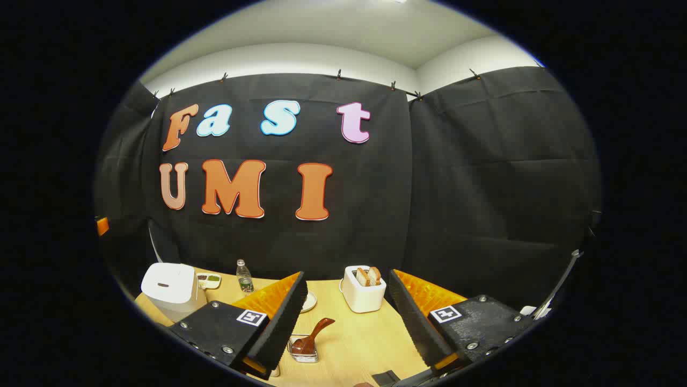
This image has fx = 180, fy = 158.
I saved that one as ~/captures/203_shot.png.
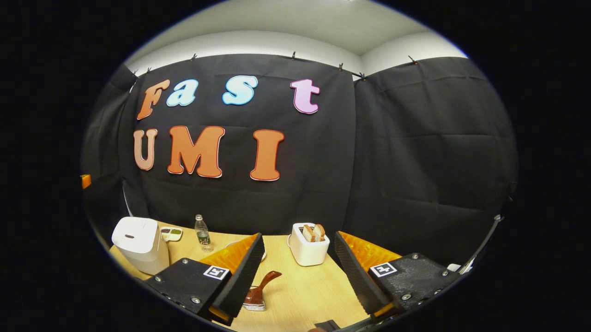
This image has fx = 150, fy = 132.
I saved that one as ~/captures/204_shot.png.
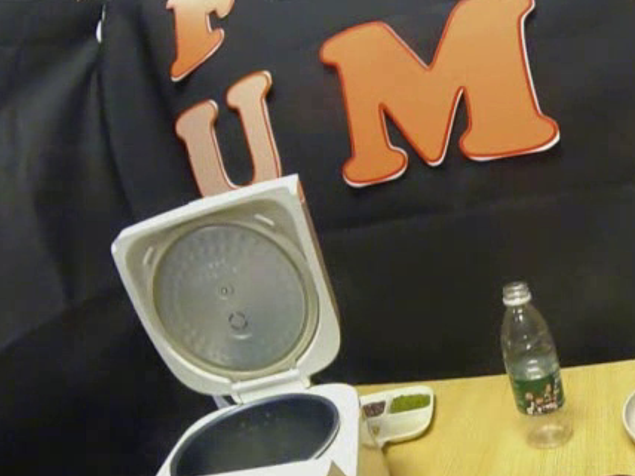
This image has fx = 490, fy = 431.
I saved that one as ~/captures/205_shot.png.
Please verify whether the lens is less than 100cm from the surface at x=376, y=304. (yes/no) yes
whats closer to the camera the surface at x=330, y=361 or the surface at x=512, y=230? surface at x=330, y=361
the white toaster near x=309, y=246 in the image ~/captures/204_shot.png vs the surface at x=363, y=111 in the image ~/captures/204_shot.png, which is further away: surface at x=363, y=111 in the image ~/captures/204_shot.png
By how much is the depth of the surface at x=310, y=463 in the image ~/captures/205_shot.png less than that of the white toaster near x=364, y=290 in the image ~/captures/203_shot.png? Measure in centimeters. 18.7
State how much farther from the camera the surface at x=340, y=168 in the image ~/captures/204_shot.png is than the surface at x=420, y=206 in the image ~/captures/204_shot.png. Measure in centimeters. 40.4
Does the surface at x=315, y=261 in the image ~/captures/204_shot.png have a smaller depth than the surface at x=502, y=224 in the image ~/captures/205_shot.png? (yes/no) yes
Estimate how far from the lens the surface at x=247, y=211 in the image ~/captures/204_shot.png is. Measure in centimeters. 77.6
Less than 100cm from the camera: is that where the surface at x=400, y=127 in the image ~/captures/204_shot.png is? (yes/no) yes
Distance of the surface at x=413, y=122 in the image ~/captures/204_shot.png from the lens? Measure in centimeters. 52.9
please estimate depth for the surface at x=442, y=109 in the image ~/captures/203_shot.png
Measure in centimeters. 72.6
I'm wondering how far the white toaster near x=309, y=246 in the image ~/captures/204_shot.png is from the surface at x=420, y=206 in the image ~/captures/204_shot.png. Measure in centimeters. 51.9
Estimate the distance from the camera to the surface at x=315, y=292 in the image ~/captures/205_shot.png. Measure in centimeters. 51.7
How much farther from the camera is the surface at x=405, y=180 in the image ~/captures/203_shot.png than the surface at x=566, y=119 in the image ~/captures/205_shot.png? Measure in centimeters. 30.8
